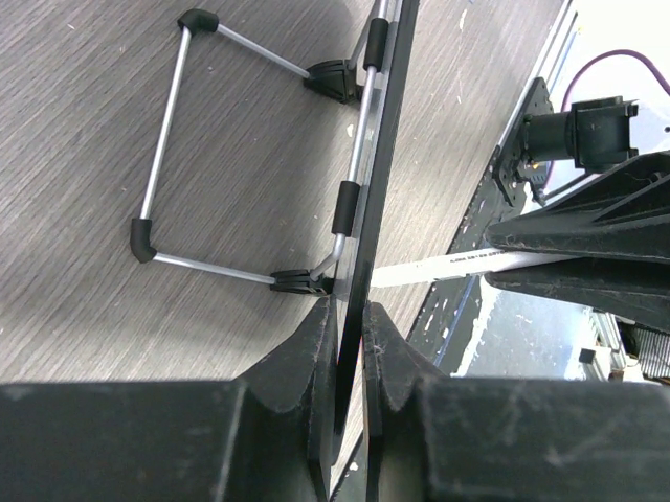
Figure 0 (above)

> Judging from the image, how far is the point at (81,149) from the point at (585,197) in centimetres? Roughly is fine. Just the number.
25
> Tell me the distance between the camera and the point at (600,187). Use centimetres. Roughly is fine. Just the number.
18
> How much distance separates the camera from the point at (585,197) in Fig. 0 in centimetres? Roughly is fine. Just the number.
19
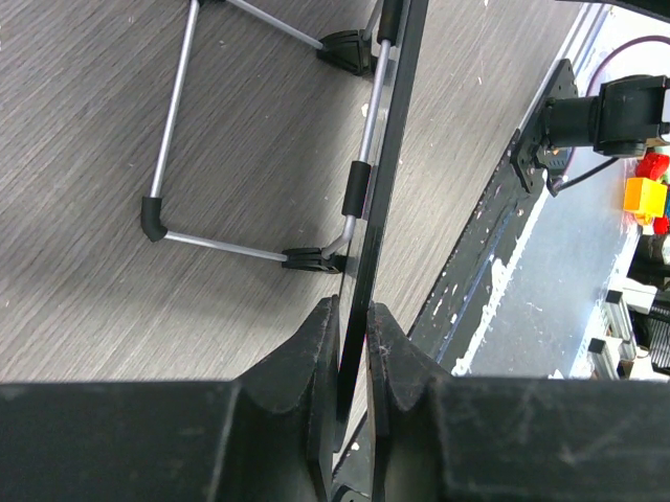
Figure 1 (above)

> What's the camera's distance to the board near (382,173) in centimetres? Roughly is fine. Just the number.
15
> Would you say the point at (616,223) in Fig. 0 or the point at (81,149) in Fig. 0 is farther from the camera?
point at (81,149) in Fig. 0
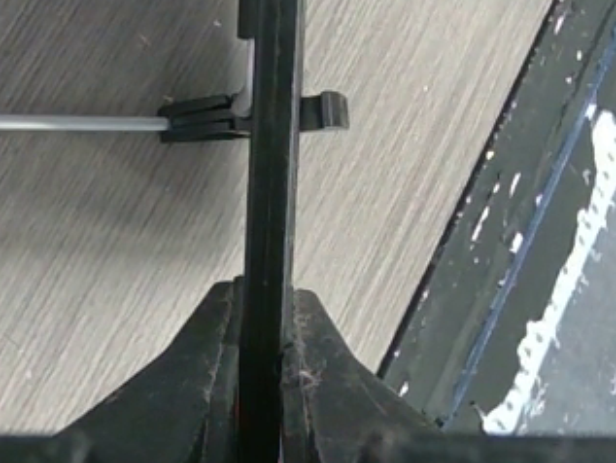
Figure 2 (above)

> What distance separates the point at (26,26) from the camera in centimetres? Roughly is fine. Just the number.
26
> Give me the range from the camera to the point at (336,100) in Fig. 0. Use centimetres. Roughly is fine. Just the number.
37
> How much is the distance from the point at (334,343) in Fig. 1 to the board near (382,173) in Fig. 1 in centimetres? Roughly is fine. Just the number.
6
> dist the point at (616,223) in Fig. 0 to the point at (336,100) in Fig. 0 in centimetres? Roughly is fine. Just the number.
26
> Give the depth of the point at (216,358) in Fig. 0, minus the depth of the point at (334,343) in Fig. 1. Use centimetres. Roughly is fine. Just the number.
18
